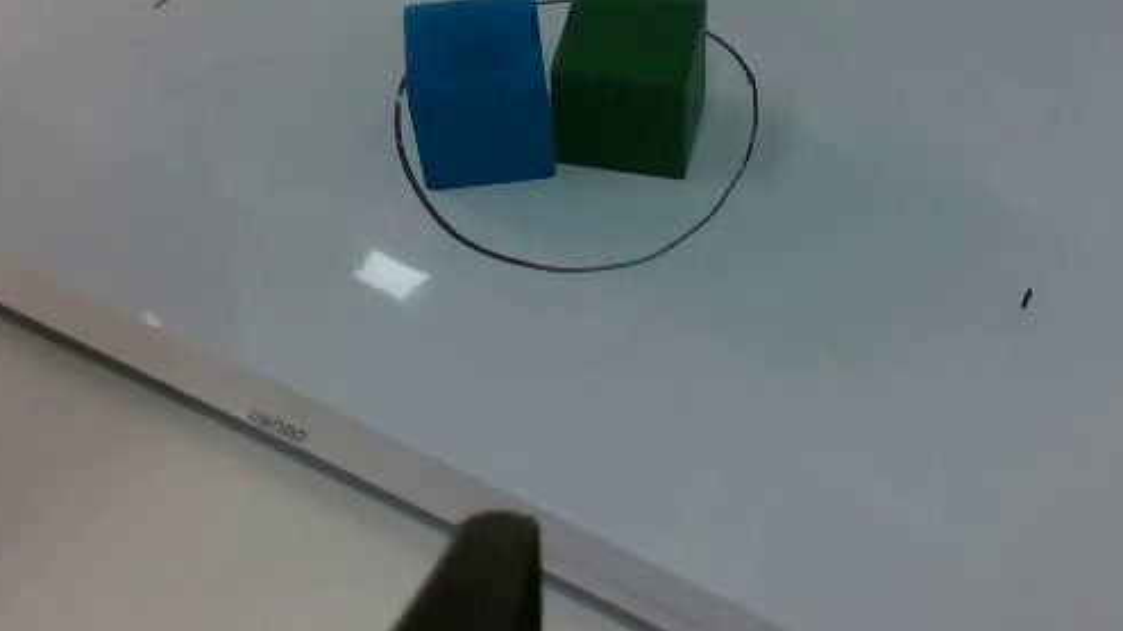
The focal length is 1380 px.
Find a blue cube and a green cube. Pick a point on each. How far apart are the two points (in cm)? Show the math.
Blue cube: at (473, 51), depth ≈ 48.9 cm
Green cube: at (629, 66), depth ≈ 48.0 cm
Offset across the image ≈ 5.6 cm
Depth offset = 48.9 − 48.0 = 0.9 cm
Distance = √(offset across the image² + depth offset²) = √(5.6² + 0.9²) = 5.7 cm
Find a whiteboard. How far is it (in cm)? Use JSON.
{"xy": [806, 436], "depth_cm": 44.1}
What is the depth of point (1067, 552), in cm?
41.2
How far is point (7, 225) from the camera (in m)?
0.514
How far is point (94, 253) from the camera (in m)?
0.503
